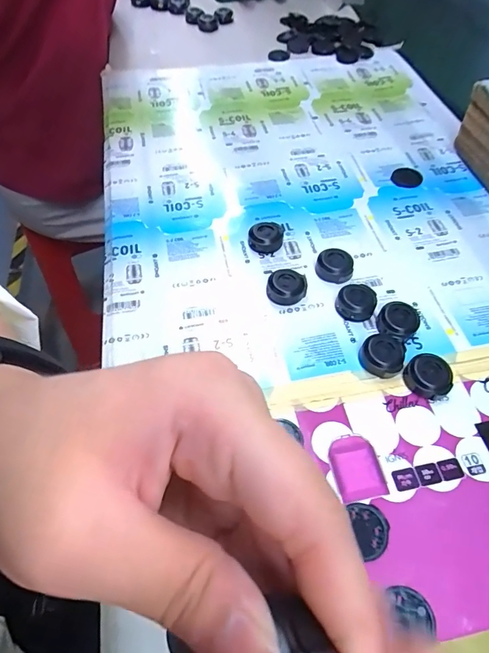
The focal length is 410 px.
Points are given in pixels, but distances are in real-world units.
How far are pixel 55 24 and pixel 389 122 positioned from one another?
0.417m

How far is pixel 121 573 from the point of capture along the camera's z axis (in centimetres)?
7.8

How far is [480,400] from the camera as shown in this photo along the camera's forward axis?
26.8 centimetres

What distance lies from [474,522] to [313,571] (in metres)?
0.199

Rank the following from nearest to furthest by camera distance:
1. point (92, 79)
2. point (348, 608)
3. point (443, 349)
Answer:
point (348, 608)
point (443, 349)
point (92, 79)

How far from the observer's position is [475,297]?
1.049 feet

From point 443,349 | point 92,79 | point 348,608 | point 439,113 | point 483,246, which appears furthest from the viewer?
point 92,79

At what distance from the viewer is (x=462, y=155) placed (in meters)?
0.424

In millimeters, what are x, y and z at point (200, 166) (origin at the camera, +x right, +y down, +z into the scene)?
(-45, -167, 440)

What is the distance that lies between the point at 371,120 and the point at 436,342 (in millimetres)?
310

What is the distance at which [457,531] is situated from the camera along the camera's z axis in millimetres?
222

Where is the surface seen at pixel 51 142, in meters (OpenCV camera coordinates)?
(-0.288, -0.274, 0.638)

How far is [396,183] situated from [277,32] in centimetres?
42.6

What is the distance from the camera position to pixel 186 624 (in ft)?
0.256

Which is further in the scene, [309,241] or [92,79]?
[92,79]

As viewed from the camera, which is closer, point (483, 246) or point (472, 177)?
point (483, 246)

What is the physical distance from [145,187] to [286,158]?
151mm

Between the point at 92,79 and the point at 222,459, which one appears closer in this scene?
the point at 222,459

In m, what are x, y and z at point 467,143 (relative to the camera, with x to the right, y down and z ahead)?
(0.226, -0.184, 0.415)

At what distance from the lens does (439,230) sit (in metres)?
0.367

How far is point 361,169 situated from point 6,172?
57.8 centimetres

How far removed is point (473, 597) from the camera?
8.05 inches

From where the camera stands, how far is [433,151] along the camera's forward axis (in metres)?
0.437
